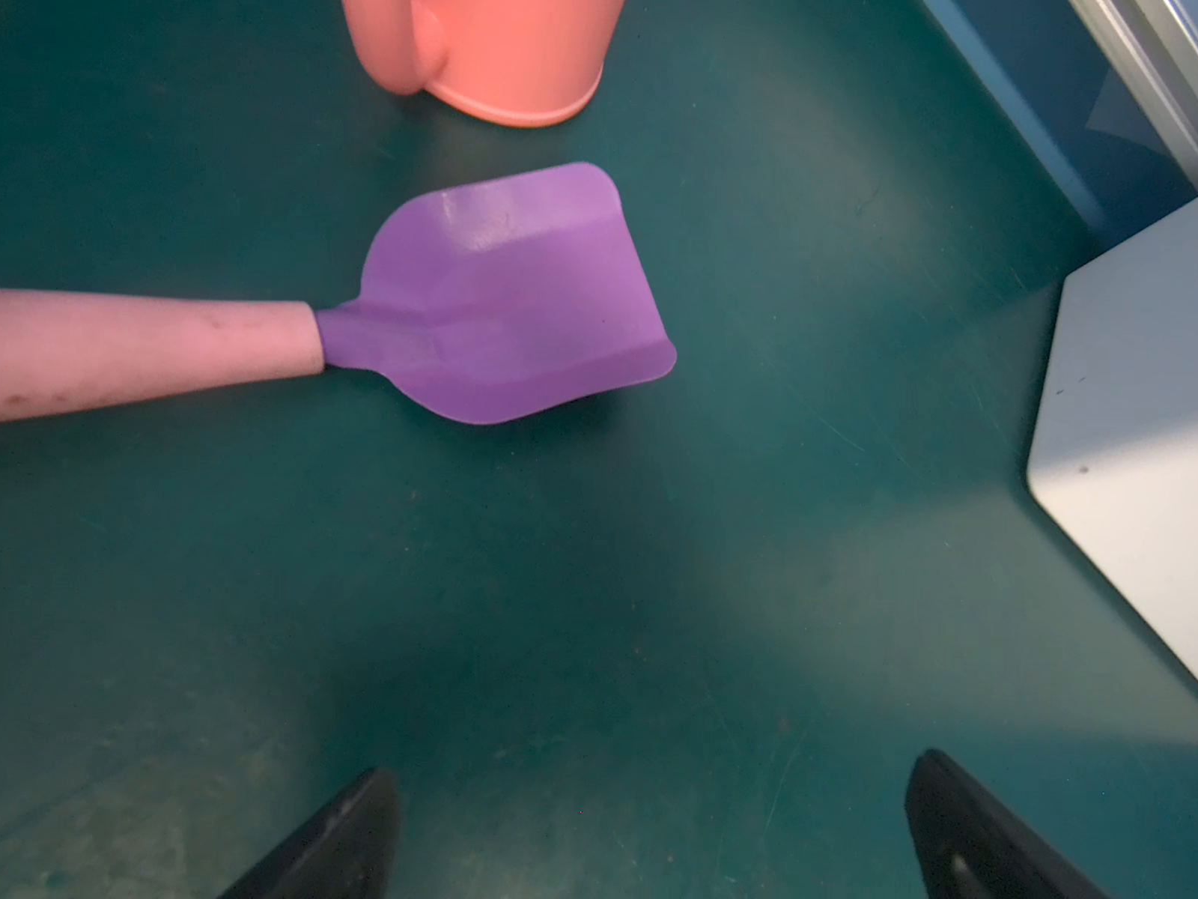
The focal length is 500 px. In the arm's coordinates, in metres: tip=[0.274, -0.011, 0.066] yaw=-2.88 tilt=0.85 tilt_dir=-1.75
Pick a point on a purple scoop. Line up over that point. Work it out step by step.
Purple scoop: at (502, 316)
Spot straight below the gripper: (550, 734)
Offset right in the image ≈ -0.024 m
Offset up in the image ≈ 0.111 m
Image right, in the arm's axes = (cos(yaw), sin(yaw)) = (cos(-2.88), sin(-2.88)) = (-0.966, -0.259)
Image up, in the arm's axes = (-sin(yaw), cos(yaw)) = (0.259, -0.966)
Move = offset right × image right + offset up × image up = -0.024 × (-0.966, -0.259) + 0.111 × (0.259, -0.966) = (0.052, -0.101) m
New position = tip + move = (0.274, -0.011) + (0.052, -0.101) = (0.326, -0.112) m
Distance to move = √(0.052² + (-0.101)²) = 0.114 m
Already lined up (within 0.02 m)? 0.114 ≥ 0.02, so no
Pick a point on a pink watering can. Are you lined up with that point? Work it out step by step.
Pink watering can: at (508, 58)
Spot straight below the gripper: (550, 734)
Offset right in the image ≈ -0.032 m
Offset up in the image ≈ 0.188 m
Image right, in the arm's axes = (cos(yaw), sin(yaw)) = (cos(-2.88), sin(-2.88)) = (-0.966, -0.259)
Image up, in the arm's axes = (-sin(yaw), cos(yaw)) = (0.259, -0.966)
Move = offset right × image right + offset up × image up = -0.032 × (-0.966, -0.259) + 0.188 × (0.259, -0.966) = (0.080, -0.173) m
New position = tip + move = (0.274, -0.011) + (0.080, -0.173) = (0.354, -0.184) m
Distance to move = √(0.080² + (-0.173)²) = 0.191 m
Lined up (within 0.02 m)? 0.191 ≥ 0.02, so no
